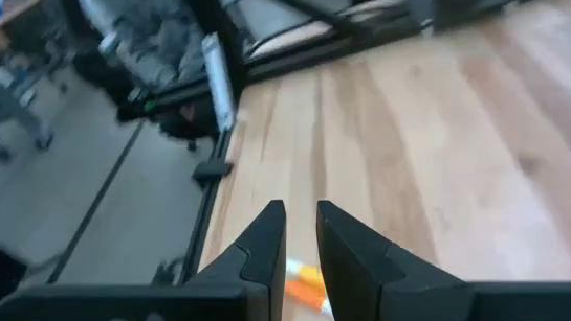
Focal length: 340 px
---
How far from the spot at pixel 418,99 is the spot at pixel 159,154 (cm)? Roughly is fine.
195

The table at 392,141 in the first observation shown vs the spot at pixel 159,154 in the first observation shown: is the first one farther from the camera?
no

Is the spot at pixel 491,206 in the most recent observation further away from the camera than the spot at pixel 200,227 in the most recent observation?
no

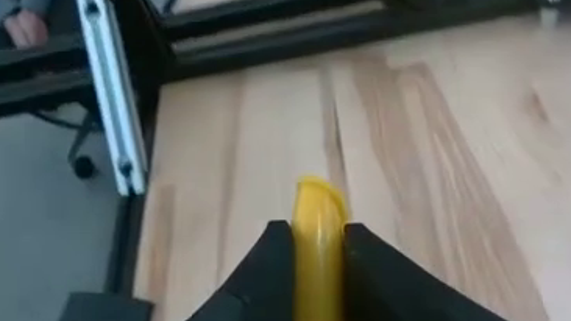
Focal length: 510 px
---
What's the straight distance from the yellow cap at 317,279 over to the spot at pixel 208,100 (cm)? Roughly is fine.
32

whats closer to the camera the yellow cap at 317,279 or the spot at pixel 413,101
yellow cap at 317,279

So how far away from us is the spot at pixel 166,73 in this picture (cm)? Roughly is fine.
42

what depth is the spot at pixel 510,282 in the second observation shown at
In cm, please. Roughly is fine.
27

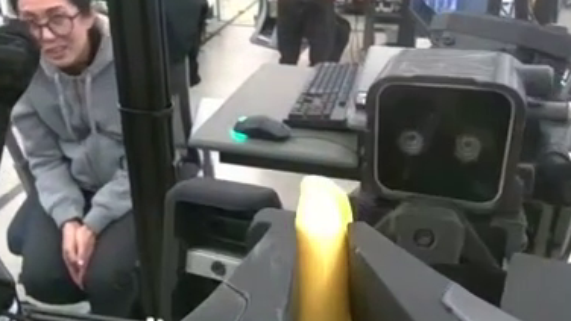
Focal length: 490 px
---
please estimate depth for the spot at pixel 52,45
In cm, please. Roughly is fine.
105

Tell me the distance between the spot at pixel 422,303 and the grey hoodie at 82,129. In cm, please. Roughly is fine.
130

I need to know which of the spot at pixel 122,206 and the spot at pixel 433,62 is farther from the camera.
spot at pixel 122,206

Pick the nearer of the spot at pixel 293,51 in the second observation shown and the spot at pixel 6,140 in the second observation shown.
spot at pixel 293,51 in the second observation shown

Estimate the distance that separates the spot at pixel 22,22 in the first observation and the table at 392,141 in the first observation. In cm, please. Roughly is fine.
414

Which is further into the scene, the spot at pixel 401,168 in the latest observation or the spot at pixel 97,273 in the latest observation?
spot at pixel 97,273 in the latest observation

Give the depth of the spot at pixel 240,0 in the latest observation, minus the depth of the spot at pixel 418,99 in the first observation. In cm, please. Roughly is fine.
466

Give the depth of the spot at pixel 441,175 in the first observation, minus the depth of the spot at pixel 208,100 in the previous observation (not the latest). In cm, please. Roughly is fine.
-7

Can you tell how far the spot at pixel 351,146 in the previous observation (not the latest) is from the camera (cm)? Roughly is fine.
35

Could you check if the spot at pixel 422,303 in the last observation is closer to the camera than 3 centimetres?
no

